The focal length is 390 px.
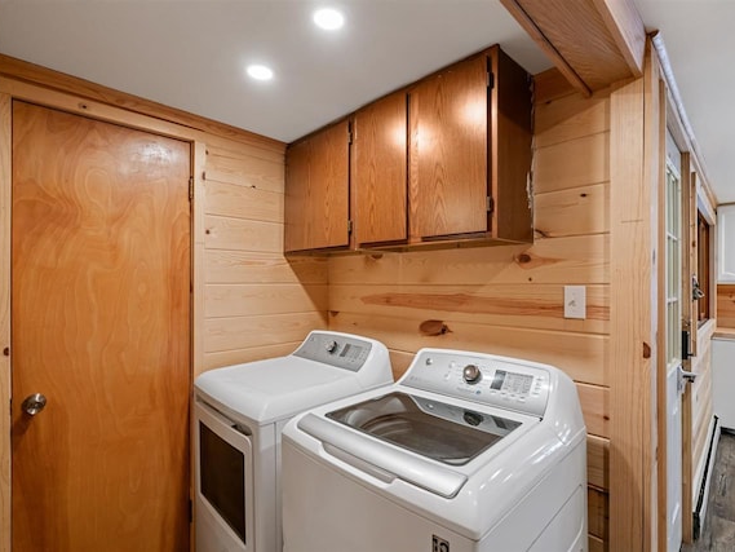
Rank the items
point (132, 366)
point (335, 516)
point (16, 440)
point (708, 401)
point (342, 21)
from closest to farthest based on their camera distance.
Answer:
point (335, 516)
point (342, 21)
point (16, 440)
point (132, 366)
point (708, 401)

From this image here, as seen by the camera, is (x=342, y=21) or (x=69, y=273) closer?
(x=342, y=21)

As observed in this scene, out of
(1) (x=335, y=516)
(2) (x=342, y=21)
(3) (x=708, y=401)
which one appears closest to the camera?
(1) (x=335, y=516)

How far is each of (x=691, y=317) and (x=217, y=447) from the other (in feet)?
8.22

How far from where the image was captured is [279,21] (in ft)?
3.89

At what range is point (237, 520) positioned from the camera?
1.46 m

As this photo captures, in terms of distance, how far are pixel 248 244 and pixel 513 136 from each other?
137cm

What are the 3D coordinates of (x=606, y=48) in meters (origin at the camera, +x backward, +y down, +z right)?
(-1.07, -0.63, 0.66)

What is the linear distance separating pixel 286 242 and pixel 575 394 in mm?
1573

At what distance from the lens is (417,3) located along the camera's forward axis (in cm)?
110

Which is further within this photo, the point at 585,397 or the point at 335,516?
the point at 585,397

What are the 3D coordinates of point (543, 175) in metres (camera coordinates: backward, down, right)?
(-1.46, -0.38, 0.66)

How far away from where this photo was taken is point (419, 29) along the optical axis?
1.20 meters

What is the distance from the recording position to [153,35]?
4.13 ft

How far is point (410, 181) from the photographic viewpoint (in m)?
1.54

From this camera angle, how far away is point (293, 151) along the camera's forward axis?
7.10ft

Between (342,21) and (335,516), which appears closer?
(335,516)

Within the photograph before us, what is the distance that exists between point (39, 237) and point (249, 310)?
2.96 ft

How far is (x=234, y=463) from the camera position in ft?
4.83

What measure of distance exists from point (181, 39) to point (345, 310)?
4.89ft

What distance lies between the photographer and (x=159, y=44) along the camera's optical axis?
1305mm

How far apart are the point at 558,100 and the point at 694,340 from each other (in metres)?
1.71

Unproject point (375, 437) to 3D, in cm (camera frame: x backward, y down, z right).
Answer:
(-105, 43, 2)
